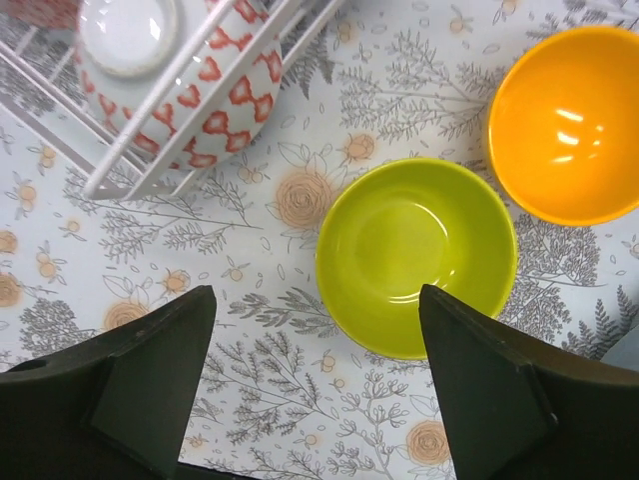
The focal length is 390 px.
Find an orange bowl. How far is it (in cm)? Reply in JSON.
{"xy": [564, 110], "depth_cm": 25.6}
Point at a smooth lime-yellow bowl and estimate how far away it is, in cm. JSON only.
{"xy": [417, 222], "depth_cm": 25.7}
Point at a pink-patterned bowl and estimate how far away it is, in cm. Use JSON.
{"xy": [130, 39], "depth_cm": 17.9}
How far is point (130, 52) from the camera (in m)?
0.180
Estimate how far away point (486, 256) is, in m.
0.234
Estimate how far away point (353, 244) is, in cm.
25.7
